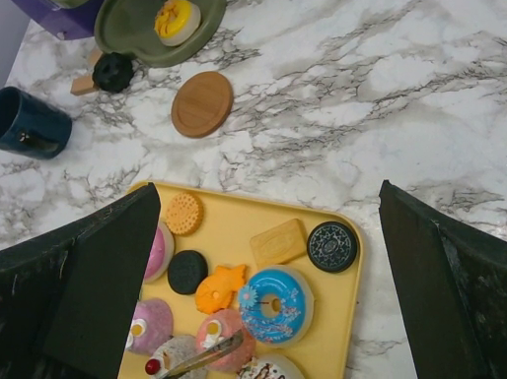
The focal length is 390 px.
Since the pink doughnut at (161,253) won't move, the blue doughnut at (279,283) must go to the left in the image to meet it.
In the image, the sideways direction toward the pink-frosted cupcake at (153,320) for the gripper is left.
Sliding the pink doughnut at (161,253) over to the pink-frosted cupcake would move it in the image in this vertical direction: down.
